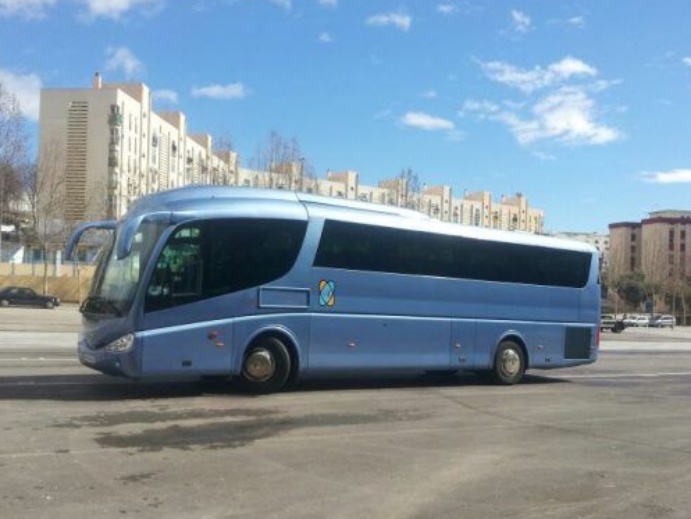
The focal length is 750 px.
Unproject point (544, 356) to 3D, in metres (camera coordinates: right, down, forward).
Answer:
(4.15, 2.04, 15.73)

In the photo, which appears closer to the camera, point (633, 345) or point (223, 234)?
point (223, 234)

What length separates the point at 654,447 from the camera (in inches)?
360

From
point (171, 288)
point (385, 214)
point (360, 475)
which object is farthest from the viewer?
point (385, 214)

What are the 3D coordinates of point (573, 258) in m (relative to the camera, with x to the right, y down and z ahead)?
(4.91, -0.03, 16.25)

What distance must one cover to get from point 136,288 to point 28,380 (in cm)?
321

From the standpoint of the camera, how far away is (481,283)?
47.8 feet

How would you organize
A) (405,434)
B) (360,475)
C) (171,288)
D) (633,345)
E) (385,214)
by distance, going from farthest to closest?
(633,345) → (385,214) → (171,288) → (405,434) → (360,475)

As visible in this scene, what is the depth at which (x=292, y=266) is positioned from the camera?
1199 cm

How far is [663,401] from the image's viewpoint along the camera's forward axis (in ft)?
45.0

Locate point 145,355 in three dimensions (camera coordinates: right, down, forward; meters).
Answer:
(-2.84, 1.36, 10.49)

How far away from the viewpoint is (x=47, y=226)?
6681 centimetres

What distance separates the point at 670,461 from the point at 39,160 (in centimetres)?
6704

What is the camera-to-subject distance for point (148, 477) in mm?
6501

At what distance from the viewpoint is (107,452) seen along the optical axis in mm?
7340

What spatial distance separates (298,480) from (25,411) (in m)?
4.50

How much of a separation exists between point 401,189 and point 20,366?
59.7 m

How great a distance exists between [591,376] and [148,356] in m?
11.6

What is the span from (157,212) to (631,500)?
7.48m

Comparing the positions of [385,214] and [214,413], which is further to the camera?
[385,214]

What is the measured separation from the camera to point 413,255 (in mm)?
13541

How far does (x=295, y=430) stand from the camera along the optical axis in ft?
29.8

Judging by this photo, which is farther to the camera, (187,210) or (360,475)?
(187,210)
